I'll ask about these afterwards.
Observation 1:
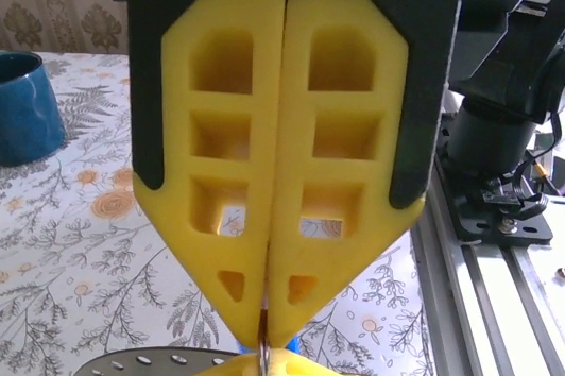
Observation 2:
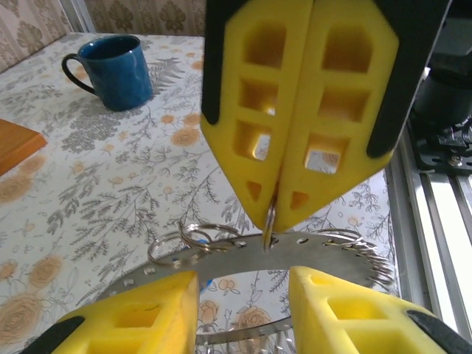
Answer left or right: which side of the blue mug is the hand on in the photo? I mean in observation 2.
Right.

